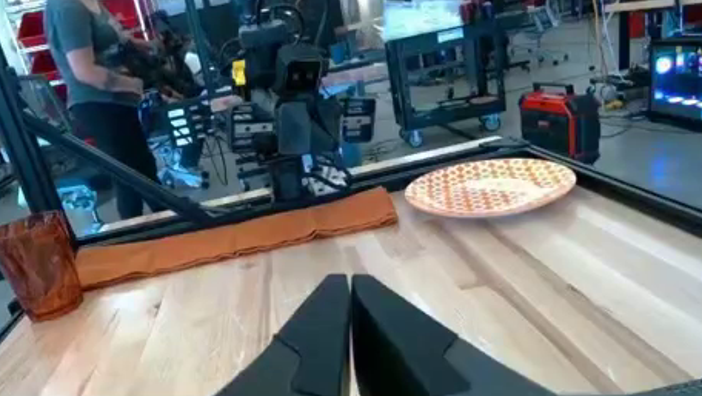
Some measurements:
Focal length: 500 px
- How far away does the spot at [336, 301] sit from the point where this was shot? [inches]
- Looks like 3.5in.
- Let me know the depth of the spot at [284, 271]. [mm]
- I'd say 577mm.
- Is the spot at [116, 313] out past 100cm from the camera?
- No.
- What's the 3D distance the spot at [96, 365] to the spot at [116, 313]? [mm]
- 100mm or so.
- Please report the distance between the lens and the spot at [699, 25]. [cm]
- Its depth is about 370.2cm.
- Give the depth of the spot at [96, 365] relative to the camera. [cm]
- The spot at [96, 365] sits about 45.3cm away.
